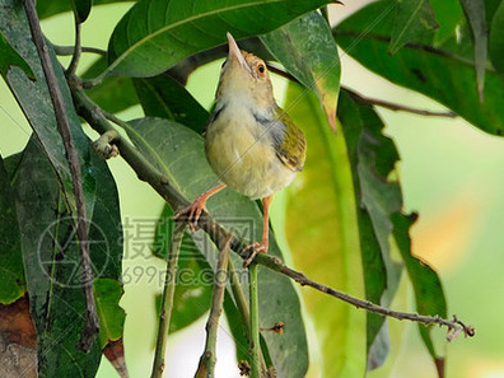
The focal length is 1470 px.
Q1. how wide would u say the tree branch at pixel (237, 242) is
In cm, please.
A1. My estimate is 0.7 centimetres.

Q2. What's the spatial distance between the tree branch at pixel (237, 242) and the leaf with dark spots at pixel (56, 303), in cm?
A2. It's about 8.7 centimetres.

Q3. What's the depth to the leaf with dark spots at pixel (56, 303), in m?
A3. The depth is 0.566 metres.

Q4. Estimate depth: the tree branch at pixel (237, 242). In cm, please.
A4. Depth: 51.5 centimetres.

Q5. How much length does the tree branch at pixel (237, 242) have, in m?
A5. My estimate is 0.167 metres.

